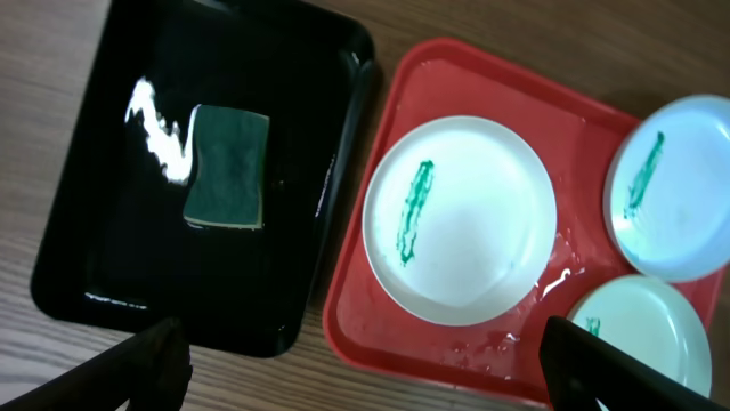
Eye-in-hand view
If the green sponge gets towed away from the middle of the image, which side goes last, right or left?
right

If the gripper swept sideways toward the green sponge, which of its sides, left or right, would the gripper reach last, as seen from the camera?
left

